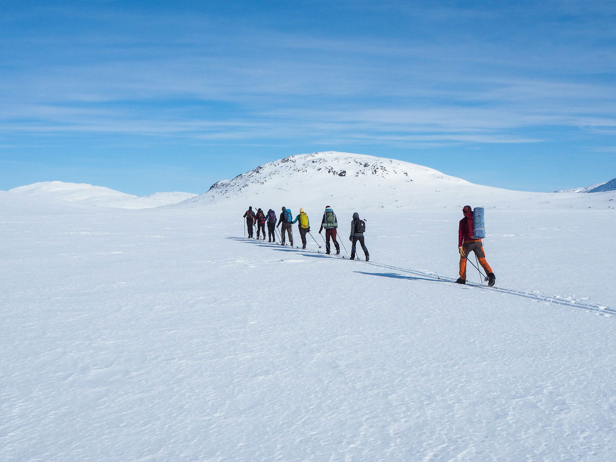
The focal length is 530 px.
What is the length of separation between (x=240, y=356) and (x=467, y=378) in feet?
7.52

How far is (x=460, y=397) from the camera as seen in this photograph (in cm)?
444

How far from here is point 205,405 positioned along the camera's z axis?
14.1 feet

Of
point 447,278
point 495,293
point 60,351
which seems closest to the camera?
point 60,351

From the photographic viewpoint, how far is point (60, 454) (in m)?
3.52

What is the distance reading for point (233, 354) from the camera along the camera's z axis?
223 inches

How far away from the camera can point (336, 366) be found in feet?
17.1

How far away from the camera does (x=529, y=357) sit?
5.52 meters

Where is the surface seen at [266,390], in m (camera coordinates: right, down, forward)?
(-0.36, 1.39, 4.60)

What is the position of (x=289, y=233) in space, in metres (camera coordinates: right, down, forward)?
(-0.71, 0.10, 20.53)

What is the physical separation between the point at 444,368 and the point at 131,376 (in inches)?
118

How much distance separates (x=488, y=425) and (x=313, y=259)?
11.8 m

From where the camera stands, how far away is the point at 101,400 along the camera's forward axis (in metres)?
4.41

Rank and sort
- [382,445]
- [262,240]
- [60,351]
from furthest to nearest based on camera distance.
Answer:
[262,240] → [60,351] → [382,445]

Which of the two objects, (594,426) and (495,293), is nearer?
(594,426)

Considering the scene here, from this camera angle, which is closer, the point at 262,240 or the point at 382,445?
the point at 382,445

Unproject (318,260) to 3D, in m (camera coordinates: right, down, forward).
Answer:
(0.29, 0.86, 15.18)

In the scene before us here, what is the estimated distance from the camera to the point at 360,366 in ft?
17.2

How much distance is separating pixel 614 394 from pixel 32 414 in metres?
4.76

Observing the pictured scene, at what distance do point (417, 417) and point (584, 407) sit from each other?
1.39m

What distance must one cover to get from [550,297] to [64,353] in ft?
24.7

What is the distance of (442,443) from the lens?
365 cm

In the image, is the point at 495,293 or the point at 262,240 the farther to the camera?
the point at 262,240
